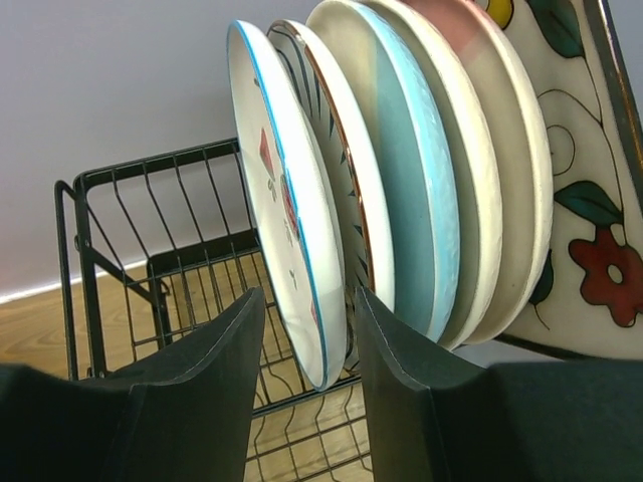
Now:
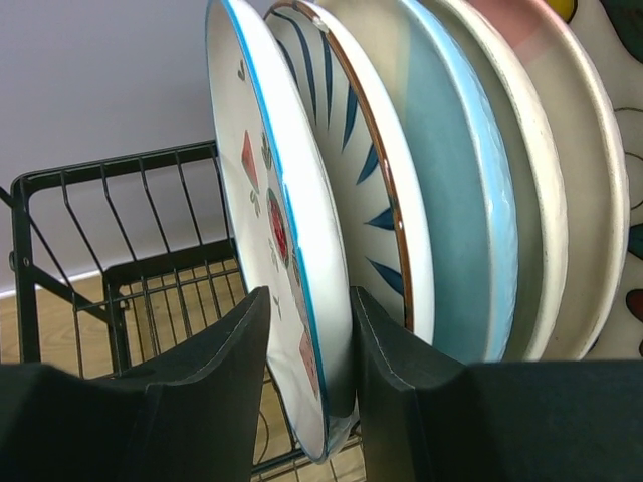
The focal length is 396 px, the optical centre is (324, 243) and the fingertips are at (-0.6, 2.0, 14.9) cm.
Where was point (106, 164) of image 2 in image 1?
[147, 162]
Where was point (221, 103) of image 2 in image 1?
[241, 106]
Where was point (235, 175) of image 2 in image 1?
[255, 167]
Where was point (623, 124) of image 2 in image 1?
[549, 103]
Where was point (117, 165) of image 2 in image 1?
[156, 162]
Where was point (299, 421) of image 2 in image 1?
[311, 368]
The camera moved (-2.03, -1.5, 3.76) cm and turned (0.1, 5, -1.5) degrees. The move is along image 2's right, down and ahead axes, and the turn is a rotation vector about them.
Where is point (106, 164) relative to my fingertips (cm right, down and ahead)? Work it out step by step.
In image 1: (147, 162)
Lens distortion: small
Corrected for the turn = (147, 162) rotated by (-0.1, -5, 1.5) degrees = (106, 154)
Shift in y = 154 − 164 = -10 px
Pixels from centre = 154 − 243 = -89 px
Depth = (focal length × move down − pixels from centre × move ahead) ÷ shift = (396 × (-1.5) − (-89) × 3.76) ÷ (-10) = (-594 − (-334.64)) ÷ (-10) = -259.36 ÷ (-10) = 25.9 cm
Right of the camera = (x − centre x) × depth ÷ focal length = (106 − 324) × 25.9 ÷ 396 = -14.3 cm
Down from the camera = (y − centre y) × depth ÷ focal length = (164 − 243) × 25.9 ÷ 396 = -5.2 cm
Offset = (right, down, depth) − fingertips = (-14.3, -5.2, 25.9) − (-0.6, 2.0, 14.9) = (-13.7, -7.2, 11.0) cm
Between the fingers? no
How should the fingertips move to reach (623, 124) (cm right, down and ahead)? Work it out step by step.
In image 1: (549, 103)
Lens distortion: small
Corrected for the turn = (549, 103) rotated by (-0.1, -5, 1.5) degrees = (509, 115)
Shift in x = 509 − 623 = -114 px
Pixels from centre = 509 − 324 = 185 px
Depth = (focal length × move right − pixels from centre × move ahead) ÷ shift = (396 × (-2.03) − 185 × 3.76) ÷ (-114) = (-803.88 − 695.6) ÷ (-114) = -1499.48 ÷ (-114) = 13.2 cm
Right of the camera = (x − centre x) × depth ÷ focal length = (623 − 324) × 13.2 ÷ 396 = 10.0 cm
Down from the camera = (y − centre y) × depth ÷ focal length = (124 − 243) × 13.2 ÷ 396 = -4.0 cm
Offset = (right, down, depth) − fingertips = (10.0, -4.0, 13.2) − (-0.6, 2.0, 14.9) = (10.6, -6.0, -1.7) cm
Between the fingers? no
